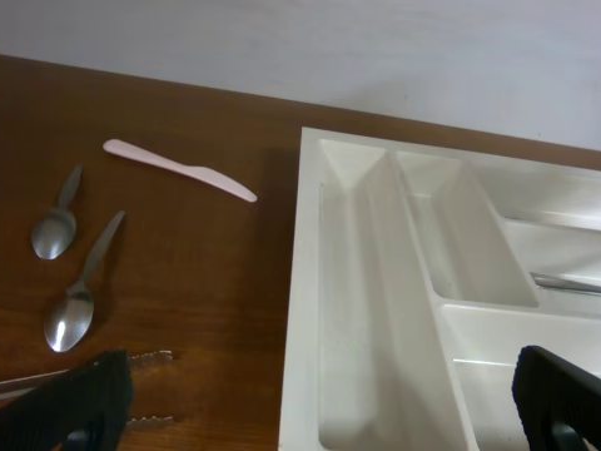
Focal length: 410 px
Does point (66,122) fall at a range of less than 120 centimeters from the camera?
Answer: Yes.
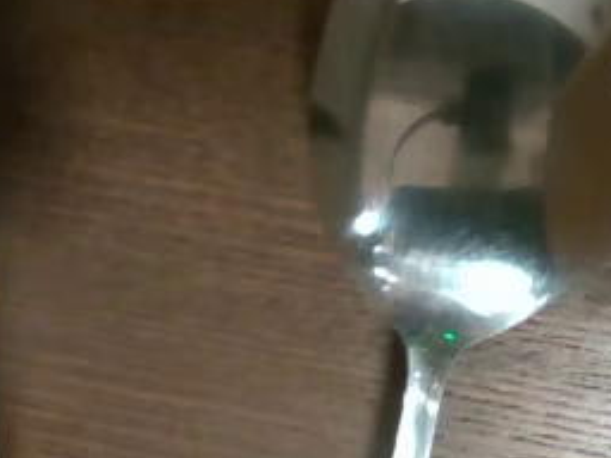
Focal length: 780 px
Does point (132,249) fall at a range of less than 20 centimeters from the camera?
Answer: Yes.
